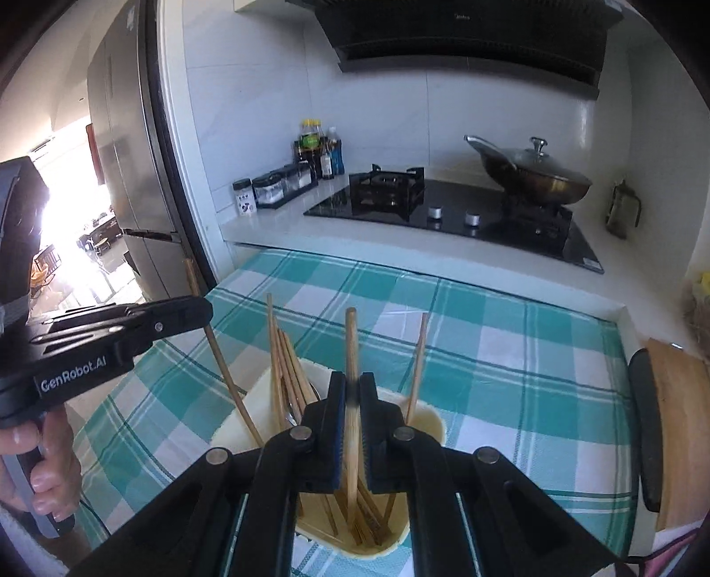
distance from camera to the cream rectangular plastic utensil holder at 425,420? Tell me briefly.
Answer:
Maybe 193 mm.
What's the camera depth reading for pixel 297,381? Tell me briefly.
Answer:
228 mm.
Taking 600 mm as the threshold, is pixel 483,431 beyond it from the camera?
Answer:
No.
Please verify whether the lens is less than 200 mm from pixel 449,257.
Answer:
No.
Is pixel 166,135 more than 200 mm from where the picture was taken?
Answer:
Yes.
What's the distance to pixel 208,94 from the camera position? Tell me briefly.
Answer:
Somewhere near 507 mm.
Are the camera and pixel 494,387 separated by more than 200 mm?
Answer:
Yes.
